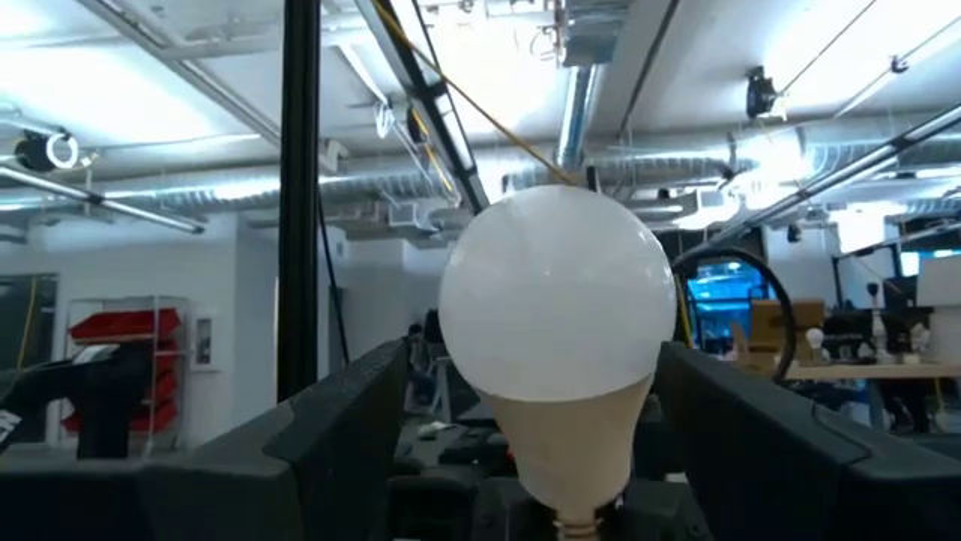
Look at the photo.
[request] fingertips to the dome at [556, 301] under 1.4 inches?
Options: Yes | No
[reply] Yes
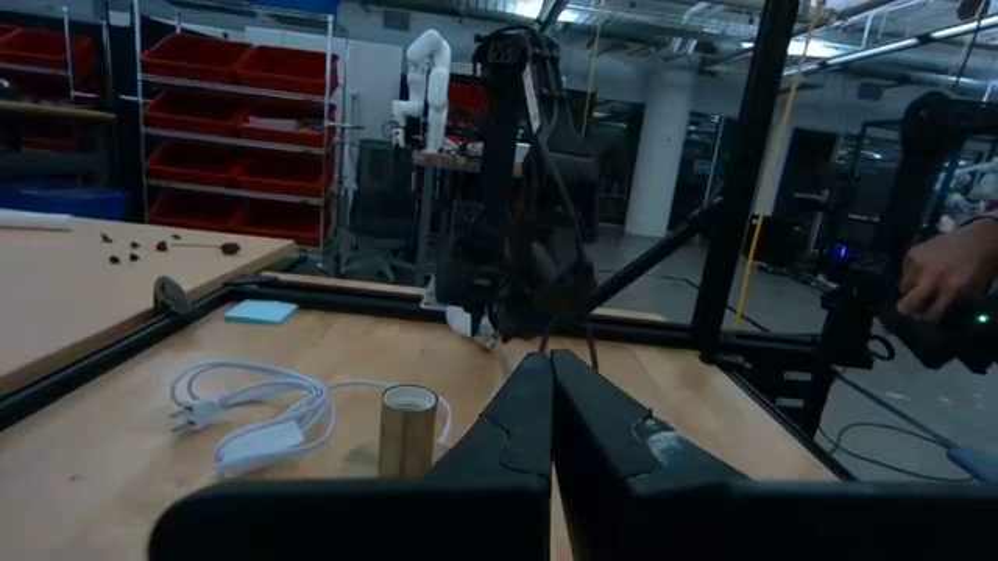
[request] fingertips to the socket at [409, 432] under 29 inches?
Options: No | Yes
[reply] Yes
